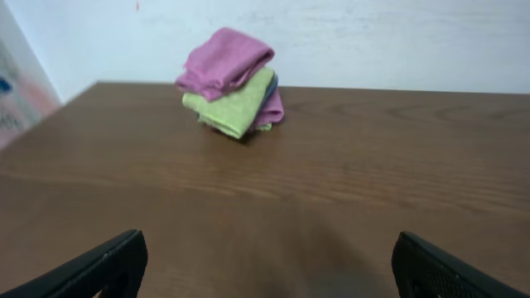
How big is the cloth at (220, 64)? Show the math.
Real span ~ 15.0 cm
Endpoints: (189, 92), (252, 37)
Span in the image = sqrt((252 - 189)**2 + (92 - 37)**2) = 84 px
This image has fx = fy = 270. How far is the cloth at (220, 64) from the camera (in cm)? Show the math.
Depth = focal length * real span / span in the image = 270 * 15.0 / 84 = 48.2 cm
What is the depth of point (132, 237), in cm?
8.8
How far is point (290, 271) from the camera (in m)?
0.295
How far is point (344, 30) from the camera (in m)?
0.588
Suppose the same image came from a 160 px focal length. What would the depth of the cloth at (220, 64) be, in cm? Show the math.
Depth = focal length * real span / span in the image = 160 * 15.0 / 84 = 28.6 cm
